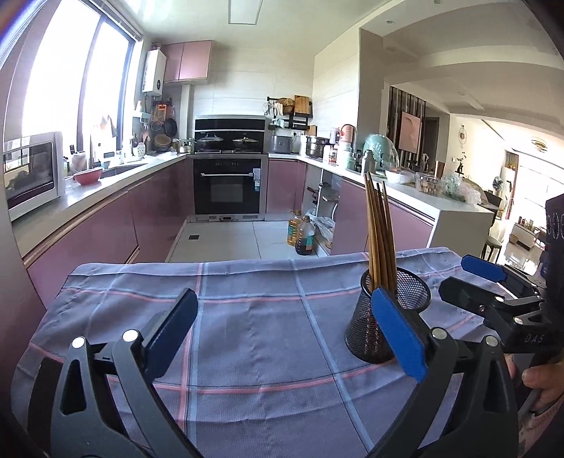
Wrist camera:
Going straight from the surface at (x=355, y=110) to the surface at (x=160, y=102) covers 7.4 feet.
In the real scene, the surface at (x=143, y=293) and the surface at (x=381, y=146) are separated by 5.9 feet, point to point.
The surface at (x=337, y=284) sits 1.2 feet from the camera.
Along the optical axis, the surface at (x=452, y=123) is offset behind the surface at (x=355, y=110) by 5.1 feet.
